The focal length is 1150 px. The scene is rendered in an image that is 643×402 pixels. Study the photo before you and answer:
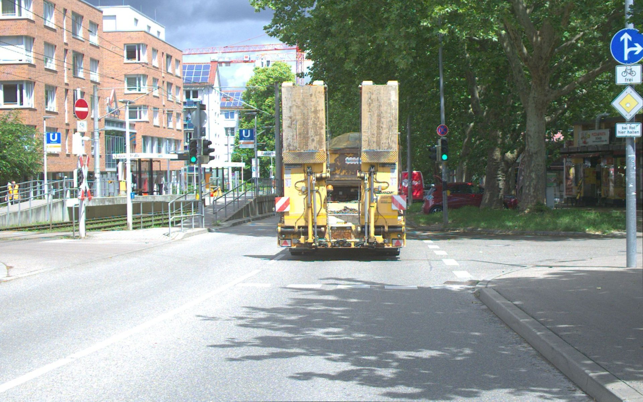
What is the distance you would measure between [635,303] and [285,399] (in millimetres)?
6298

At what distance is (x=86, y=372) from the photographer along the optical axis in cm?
935

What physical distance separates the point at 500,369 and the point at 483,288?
771cm

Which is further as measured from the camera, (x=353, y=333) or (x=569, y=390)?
(x=353, y=333)

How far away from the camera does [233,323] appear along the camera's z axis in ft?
41.8

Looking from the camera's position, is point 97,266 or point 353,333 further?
point 97,266

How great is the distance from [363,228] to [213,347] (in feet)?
37.9

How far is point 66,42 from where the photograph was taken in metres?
77.1

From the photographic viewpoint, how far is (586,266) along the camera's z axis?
20567 mm

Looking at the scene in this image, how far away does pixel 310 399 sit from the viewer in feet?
27.3

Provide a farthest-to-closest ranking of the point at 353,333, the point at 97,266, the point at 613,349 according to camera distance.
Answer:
the point at 97,266, the point at 353,333, the point at 613,349

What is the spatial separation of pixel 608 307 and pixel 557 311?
790 mm

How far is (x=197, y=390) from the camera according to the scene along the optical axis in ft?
28.2

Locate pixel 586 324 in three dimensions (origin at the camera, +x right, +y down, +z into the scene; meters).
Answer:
(2.66, 1.26, 11.42)

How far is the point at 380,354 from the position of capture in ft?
34.5

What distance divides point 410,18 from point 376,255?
9392 millimetres

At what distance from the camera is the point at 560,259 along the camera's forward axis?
925 inches

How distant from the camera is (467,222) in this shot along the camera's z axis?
39.2 meters

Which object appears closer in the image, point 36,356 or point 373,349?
point 36,356

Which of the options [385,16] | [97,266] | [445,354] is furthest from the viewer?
[385,16]

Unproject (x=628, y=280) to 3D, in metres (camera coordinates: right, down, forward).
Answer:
(4.53, 1.21, 16.85)

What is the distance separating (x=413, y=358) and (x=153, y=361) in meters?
2.31

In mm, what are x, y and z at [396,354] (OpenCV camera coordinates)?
(705, 1423, 10450)
